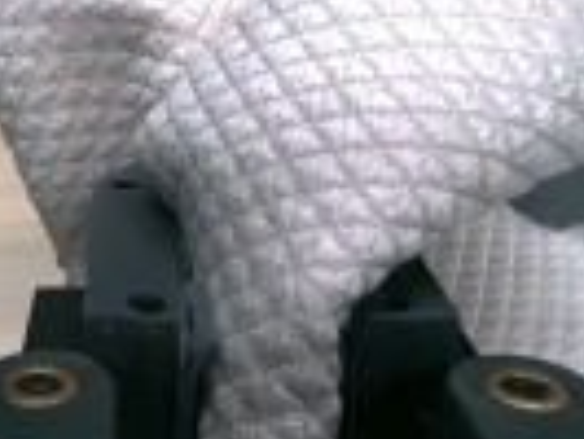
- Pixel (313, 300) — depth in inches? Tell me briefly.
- 3.2 inches or so.
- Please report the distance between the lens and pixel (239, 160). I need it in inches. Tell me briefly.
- 3.4 inches from the camera.
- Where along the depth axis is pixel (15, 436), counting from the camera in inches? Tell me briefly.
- 2.5 inches.
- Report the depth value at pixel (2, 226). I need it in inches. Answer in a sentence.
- It's about 11.9 inches away.
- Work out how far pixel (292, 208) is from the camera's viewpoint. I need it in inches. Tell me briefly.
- Around 3.3 inches.
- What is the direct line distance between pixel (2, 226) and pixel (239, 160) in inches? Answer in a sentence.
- That's roughly 9.3 inches.
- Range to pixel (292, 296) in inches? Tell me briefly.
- About 3.2 inches from the camera.
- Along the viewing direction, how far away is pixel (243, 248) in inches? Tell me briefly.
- Maybe 3.3 inches.
